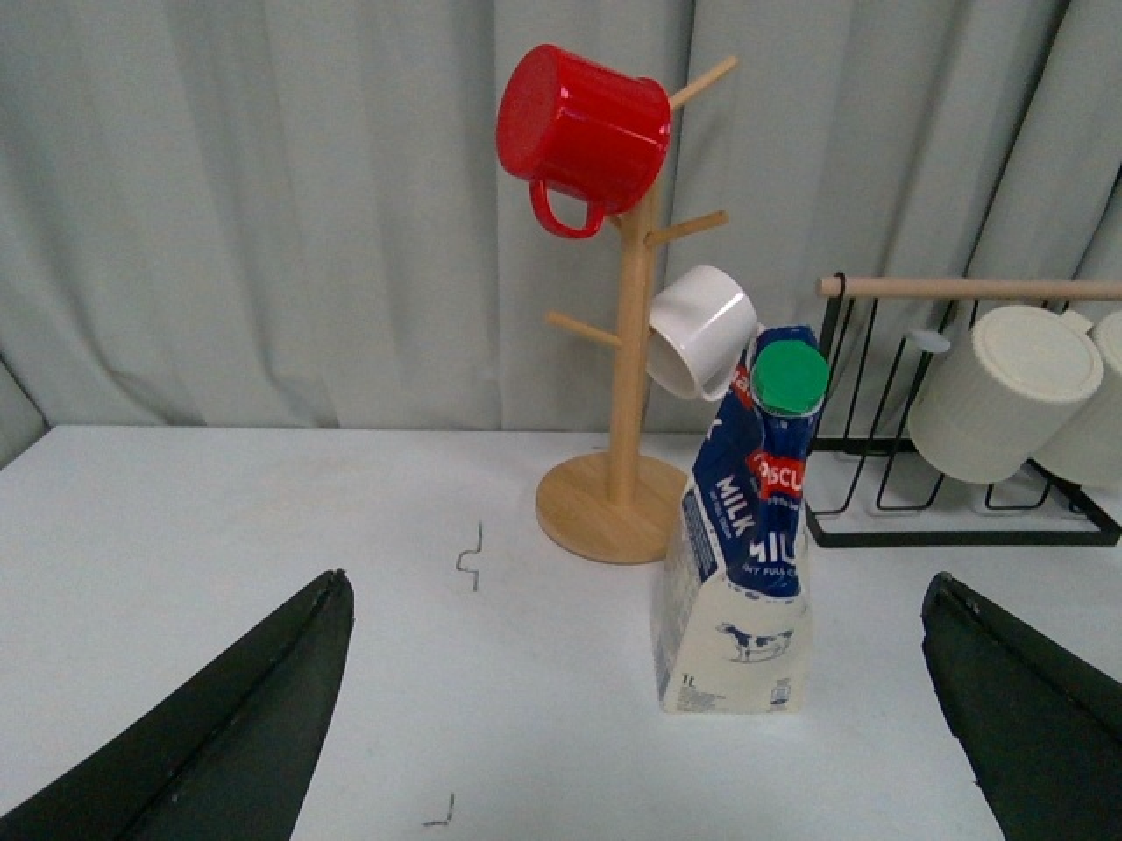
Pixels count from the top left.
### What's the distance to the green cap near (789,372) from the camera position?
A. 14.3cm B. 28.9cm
B

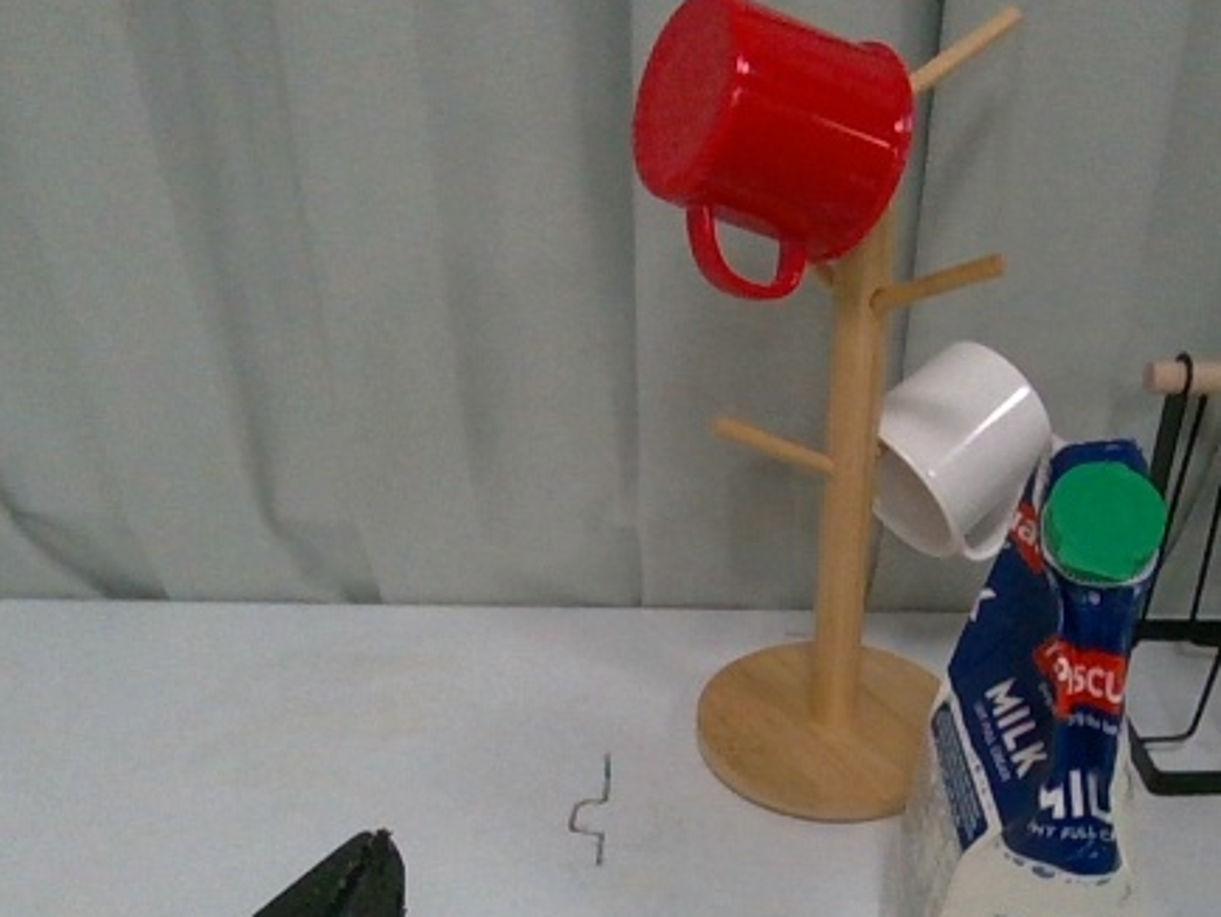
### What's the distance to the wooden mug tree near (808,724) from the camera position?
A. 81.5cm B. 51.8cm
B

